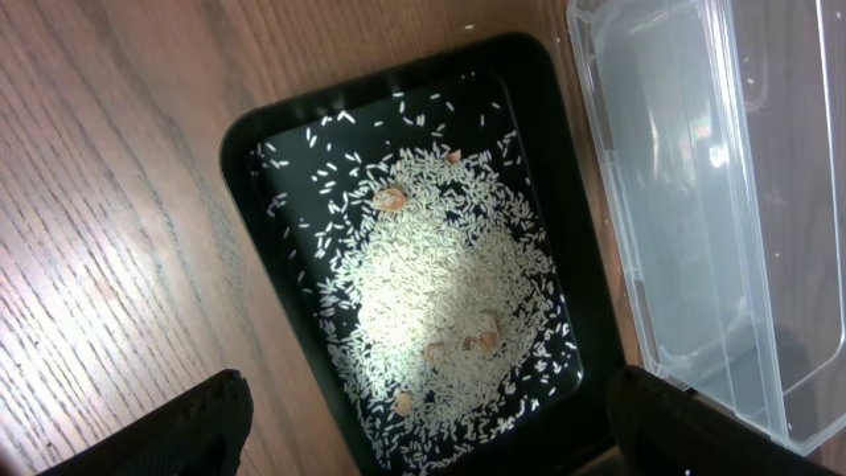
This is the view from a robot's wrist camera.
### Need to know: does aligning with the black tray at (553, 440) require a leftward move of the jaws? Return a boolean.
False

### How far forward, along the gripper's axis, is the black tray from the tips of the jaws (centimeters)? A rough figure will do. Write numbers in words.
Fifteen centimetres

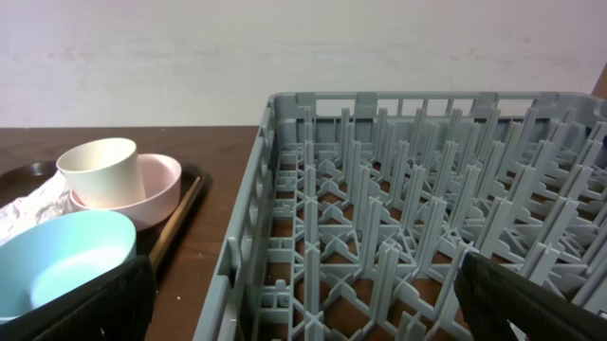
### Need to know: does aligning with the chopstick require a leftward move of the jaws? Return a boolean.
True

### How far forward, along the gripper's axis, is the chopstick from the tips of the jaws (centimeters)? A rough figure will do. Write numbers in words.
Nineteen centimetres

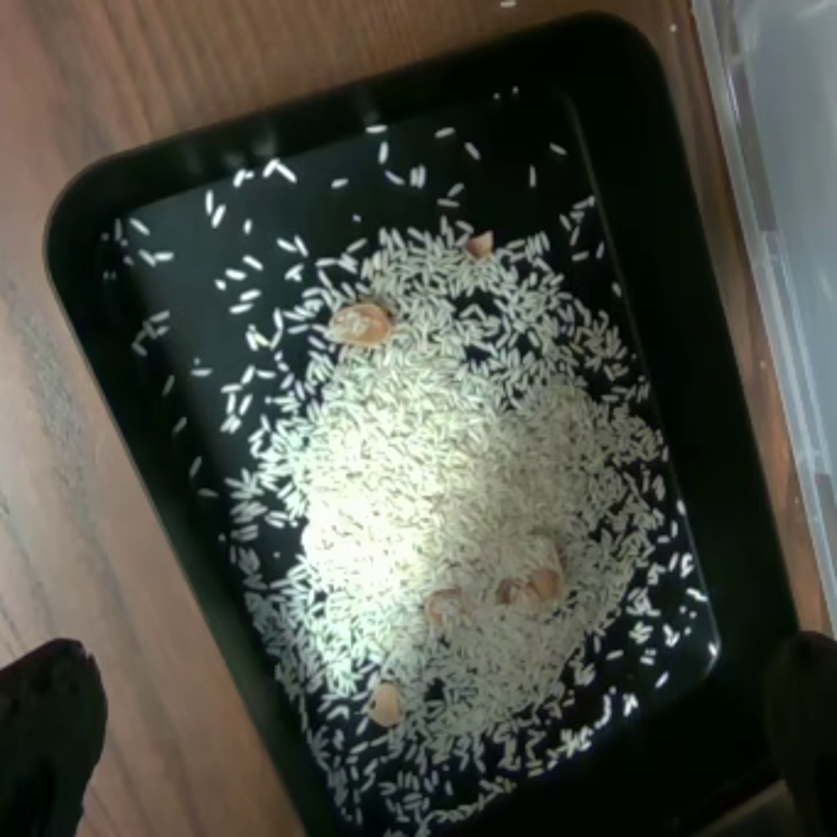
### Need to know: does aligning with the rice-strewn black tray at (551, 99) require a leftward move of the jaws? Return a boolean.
False

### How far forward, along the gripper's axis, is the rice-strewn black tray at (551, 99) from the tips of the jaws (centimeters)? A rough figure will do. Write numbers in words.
Twenty-two centimetres

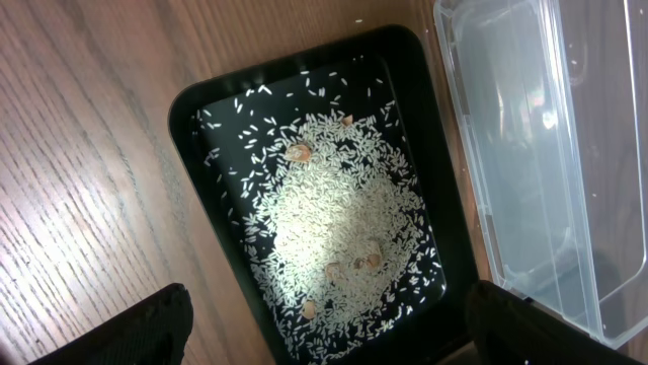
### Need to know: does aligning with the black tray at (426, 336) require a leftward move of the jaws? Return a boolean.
False

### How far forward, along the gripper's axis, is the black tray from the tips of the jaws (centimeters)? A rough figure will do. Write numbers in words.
Fifteen centimetres

